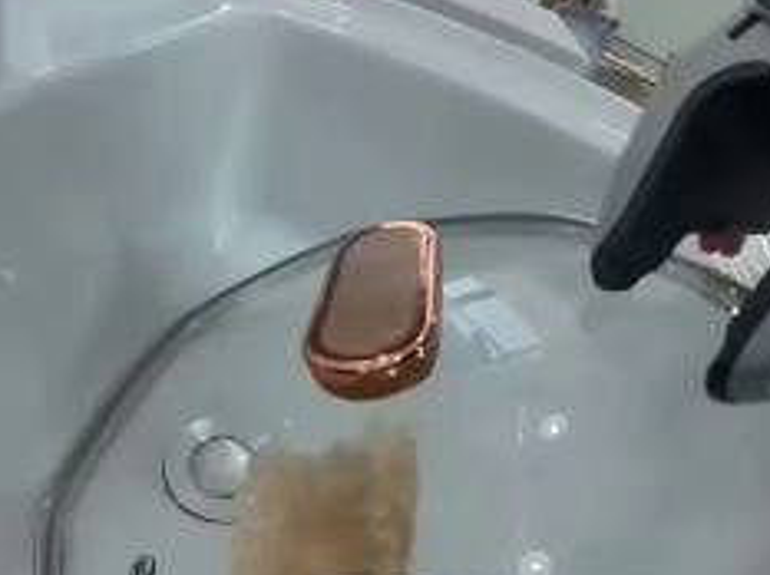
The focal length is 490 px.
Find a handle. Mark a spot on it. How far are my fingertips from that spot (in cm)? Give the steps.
Where the fingertips would meet: at (403, 553), depth ≈ 11.0 cm
Handle: at (378, 312), depth ≈ 13.0 cm
Forward = object depth − fingertip depth = 13.0 − 11.0 = 2.0 cm
Right of the fingertips ≈ -0.6 cm
Down from the fingertips ≈ -5.7 cm
Straight-line distance = √(forward² + right² + down²) = √(2.0² + (-0.6)² + (-5.7)²) = 6.1 cm
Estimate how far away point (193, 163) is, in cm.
26.3
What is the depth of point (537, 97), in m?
0.290
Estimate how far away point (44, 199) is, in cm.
16.0
